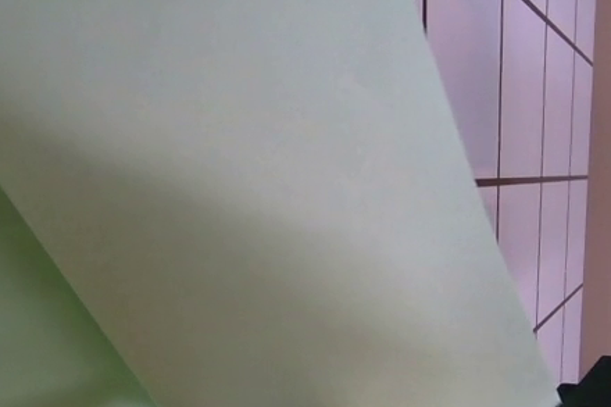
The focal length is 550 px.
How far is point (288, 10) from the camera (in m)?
0.074
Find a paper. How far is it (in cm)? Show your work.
Pixel: (211, 200)
Edges: (58, 264), (416, 11)
Size in the image = sqrt((416 - 58)^2 + (264 - 11)^2) = 438 px
Real size: about 6.4 cm
Depth = focal length * real size / size in the image = 550 * 6.4 / 438 = 8.0 cm
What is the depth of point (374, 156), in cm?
8.5
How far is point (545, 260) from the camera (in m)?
0.382
